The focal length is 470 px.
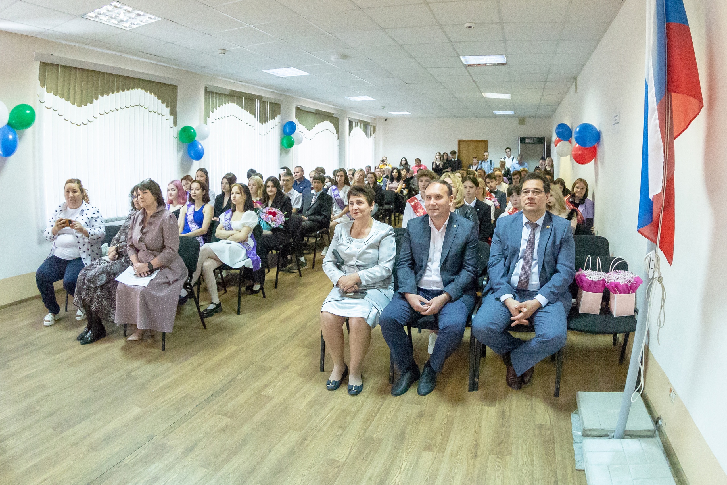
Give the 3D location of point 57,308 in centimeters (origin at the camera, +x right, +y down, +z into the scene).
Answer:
(-291, 62, 450)

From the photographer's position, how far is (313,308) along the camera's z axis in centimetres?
495

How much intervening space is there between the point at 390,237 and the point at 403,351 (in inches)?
31.9

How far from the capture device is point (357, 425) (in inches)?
109

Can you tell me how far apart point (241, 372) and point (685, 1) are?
3517 mm

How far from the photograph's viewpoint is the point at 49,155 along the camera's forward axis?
18.4 feet

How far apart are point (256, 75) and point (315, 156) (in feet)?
14.1

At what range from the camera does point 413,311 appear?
3146mm

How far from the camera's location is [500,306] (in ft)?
10.0

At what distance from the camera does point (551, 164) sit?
11.1 m

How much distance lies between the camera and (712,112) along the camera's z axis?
2.04 m

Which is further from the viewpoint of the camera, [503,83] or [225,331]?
[503,83]

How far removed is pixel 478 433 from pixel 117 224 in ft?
15.8

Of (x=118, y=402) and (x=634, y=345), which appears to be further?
(x=118, y=402)

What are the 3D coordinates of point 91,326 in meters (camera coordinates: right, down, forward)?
(-2.32, 0.71, 4.05)

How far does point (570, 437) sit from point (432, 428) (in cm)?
75

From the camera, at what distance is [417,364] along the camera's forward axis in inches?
138

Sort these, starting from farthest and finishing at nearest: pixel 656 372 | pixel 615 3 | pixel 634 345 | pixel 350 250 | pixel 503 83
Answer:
pixel 503 83 > pixel 615 3 > pixel 350 250 > pixel 656 372 > pixel 634 345

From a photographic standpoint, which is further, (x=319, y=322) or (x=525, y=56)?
(x=525, y=56)

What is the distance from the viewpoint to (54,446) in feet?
8.47

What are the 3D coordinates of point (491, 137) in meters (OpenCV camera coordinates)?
(4.39, -3.59, 16.28)

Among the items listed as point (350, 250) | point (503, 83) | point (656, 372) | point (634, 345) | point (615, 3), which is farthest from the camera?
point (503, 83)

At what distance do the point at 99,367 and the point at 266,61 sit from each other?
4.91 metres
